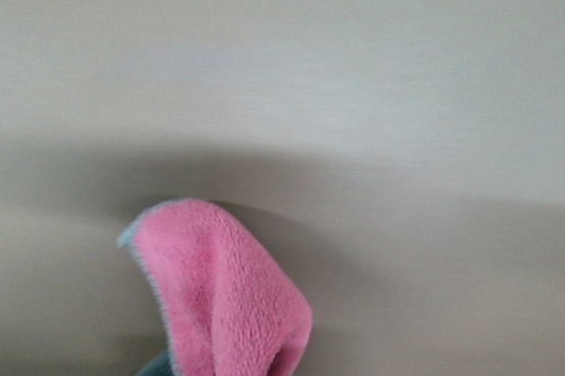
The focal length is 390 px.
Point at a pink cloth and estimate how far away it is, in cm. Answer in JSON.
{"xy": [237, 319], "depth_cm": 12.1}
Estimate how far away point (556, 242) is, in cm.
16.8
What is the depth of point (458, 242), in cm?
16.9
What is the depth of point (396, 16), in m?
0.149
